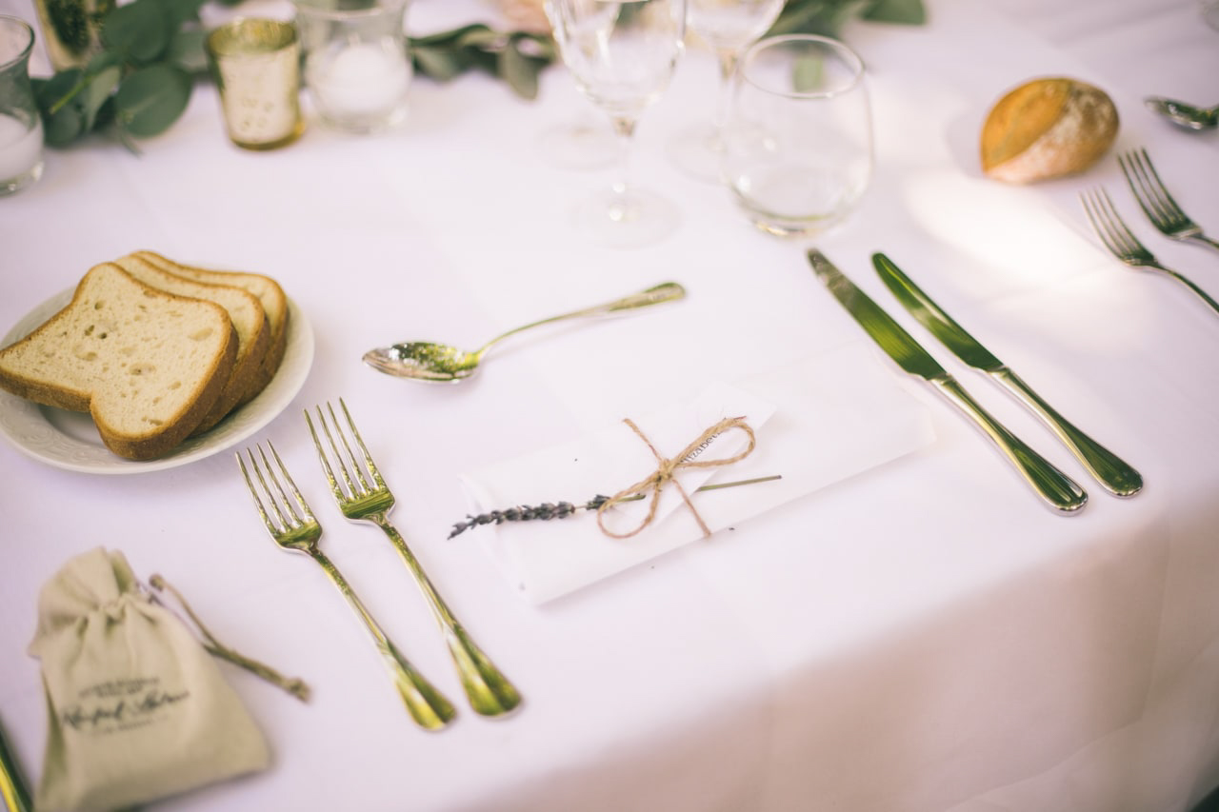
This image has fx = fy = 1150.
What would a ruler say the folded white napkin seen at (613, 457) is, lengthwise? 201 millimeters
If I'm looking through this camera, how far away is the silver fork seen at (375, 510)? 497 millimeters
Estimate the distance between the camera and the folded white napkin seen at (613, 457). 500 millimeters
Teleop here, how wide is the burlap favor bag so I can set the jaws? 91 millimeters
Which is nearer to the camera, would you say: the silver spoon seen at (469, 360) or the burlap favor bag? The burlap favor bag
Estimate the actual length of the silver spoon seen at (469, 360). 158 millimeters
